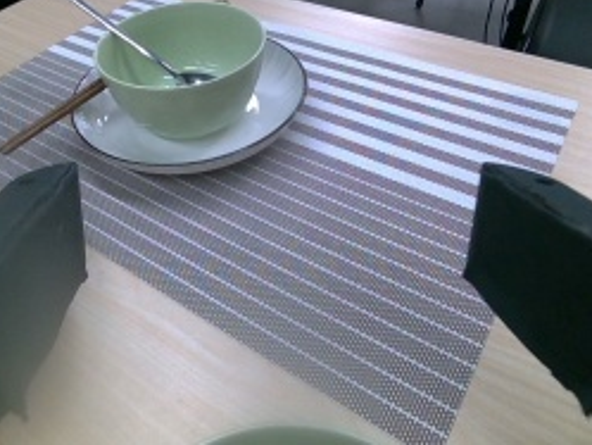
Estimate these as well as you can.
- Width across the bowl seen at x=203, y=34, please. Round it. Use a full sentence.
- The bowl seen at x=203, y=34 has a width of 12 cm.
- How far away from the viewer does the spoon seen at x=89, y=10 sit? Round it. Use a full sentence.
- Seen from the camera, the spoon seen at x=89, y=10 lies at a depth of 39 cm.
- the depth at the placemat? Round it. Use a full sentence.
- The distance between the camera and the placemat comes out to 31 cm.
